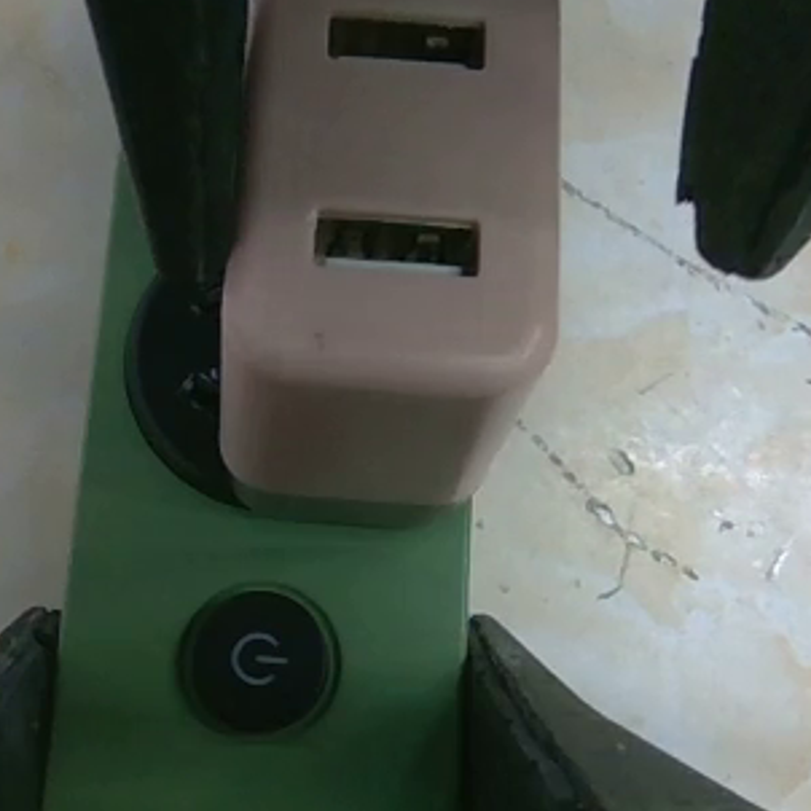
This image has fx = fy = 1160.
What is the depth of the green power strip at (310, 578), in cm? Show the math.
Real size ≈ 4.4 cm
Endpoints: (74, 555), (467, 594)
Size in pixels = sqrt((467 - 74)^2 + (594 - 555)^2) = 395 px
Distance = focal length * real size / size in pixels = 1160 * 4.4 / 395 = 12.9 cm
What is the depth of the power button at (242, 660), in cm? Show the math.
Real size ≈ 1.7 cm
Endpoints: (181, 660), (337, 660)
Size in pixels = 337 - 181 = 156 px
Distance = focal length * real size / size in pixels = 1160 * 1.7 / 156 = 12.6 cm
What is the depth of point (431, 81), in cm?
9.0
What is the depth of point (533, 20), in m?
0.091
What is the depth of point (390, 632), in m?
0.127
